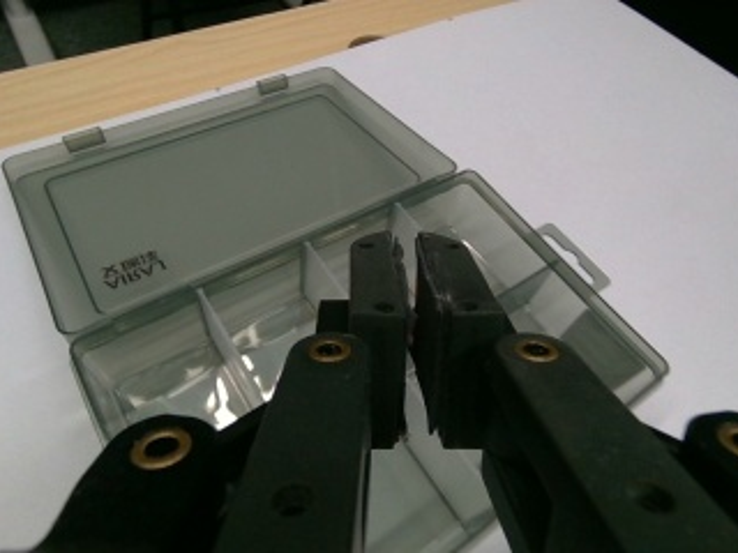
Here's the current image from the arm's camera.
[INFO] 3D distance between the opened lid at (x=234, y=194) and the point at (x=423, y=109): 14.6 cm.
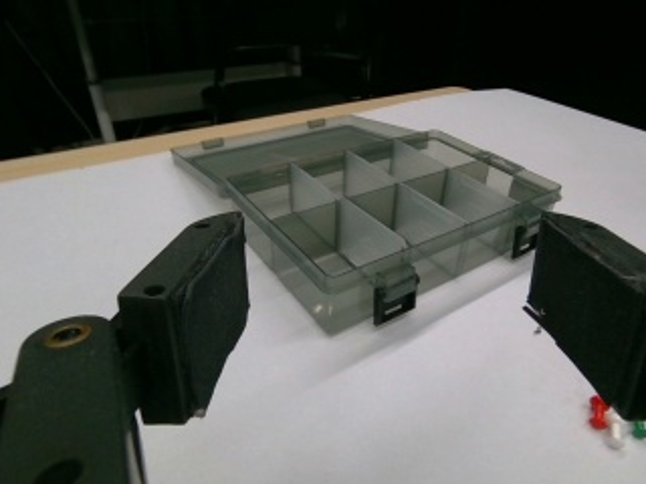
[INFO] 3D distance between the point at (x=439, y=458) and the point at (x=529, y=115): 51.2 cm.
